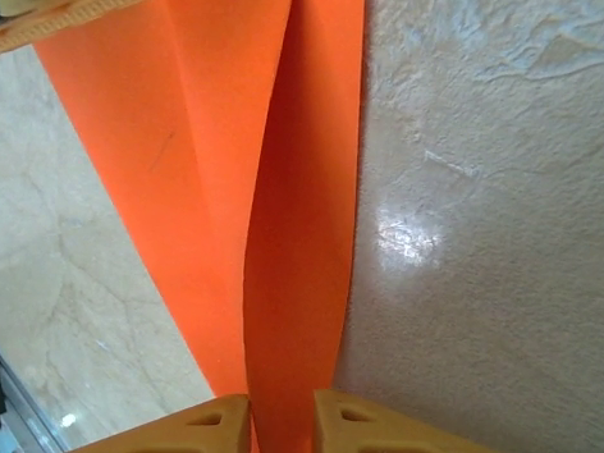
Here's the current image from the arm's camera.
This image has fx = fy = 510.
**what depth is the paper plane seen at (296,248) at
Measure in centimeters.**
9 cm

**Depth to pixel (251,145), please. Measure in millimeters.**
93 mm

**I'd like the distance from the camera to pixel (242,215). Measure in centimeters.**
10 cm

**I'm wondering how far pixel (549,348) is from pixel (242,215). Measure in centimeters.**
6 cm

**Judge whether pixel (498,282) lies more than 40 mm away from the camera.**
yep

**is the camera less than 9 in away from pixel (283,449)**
yep

